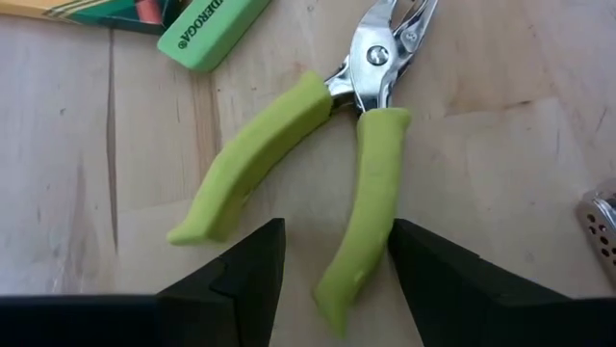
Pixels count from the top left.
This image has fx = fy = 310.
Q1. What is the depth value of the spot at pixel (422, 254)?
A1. about 83 mm

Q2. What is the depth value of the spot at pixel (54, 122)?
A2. about 125 mm

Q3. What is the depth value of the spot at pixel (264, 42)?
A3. about 128 mm

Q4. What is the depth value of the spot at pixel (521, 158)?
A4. about 111 mm

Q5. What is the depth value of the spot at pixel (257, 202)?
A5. about 113 mm

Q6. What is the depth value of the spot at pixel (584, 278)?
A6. about 100 mm

